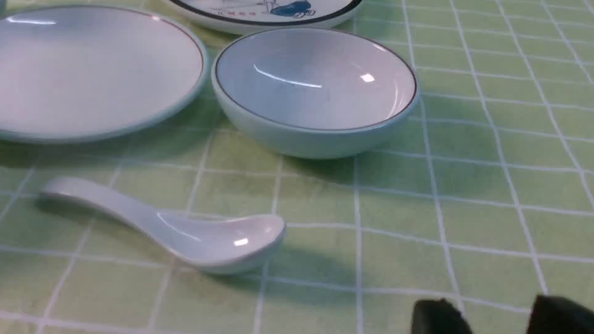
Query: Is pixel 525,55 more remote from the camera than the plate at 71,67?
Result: Yep
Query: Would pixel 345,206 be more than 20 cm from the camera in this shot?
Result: Yep
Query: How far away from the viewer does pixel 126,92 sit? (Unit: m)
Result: 0.389 m
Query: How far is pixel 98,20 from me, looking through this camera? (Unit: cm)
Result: 45.0 cm
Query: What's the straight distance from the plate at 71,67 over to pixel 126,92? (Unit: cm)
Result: 5.2 cm
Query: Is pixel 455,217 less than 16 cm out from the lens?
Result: Nope
